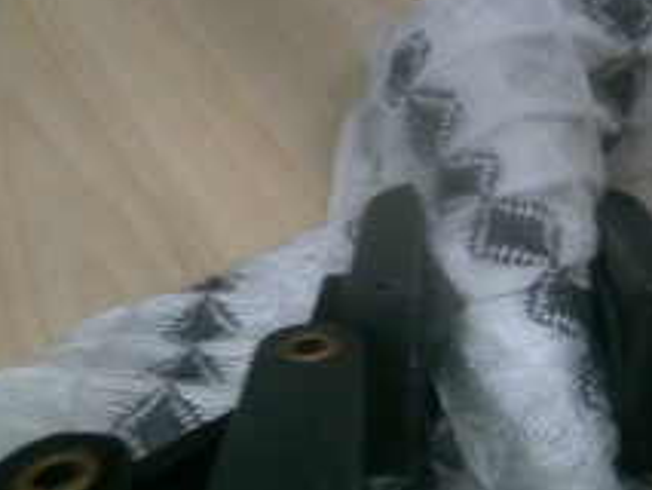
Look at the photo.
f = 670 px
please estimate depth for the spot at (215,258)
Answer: 13.1 cm.
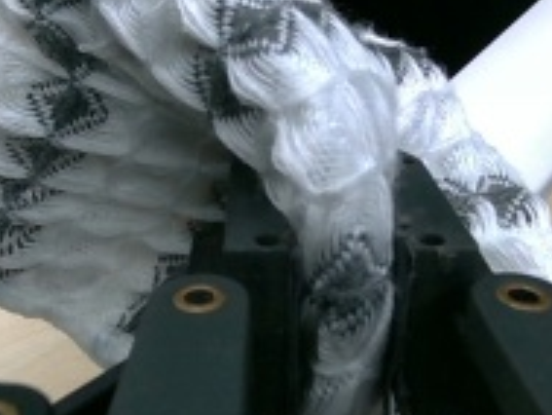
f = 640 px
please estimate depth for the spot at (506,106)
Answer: 15.4 cm.
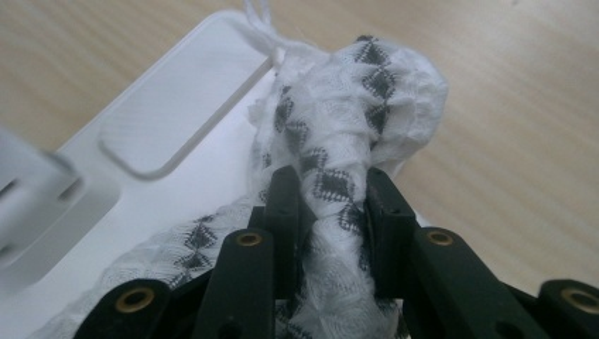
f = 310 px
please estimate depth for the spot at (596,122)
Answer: 16.2 cm.
